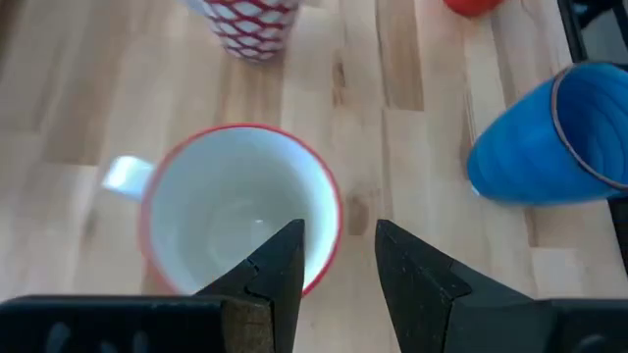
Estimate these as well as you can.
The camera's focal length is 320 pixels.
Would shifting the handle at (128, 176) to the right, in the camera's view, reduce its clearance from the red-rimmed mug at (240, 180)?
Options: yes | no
yes
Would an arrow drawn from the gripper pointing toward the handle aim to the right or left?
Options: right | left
left
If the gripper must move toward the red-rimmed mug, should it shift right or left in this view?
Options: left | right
left
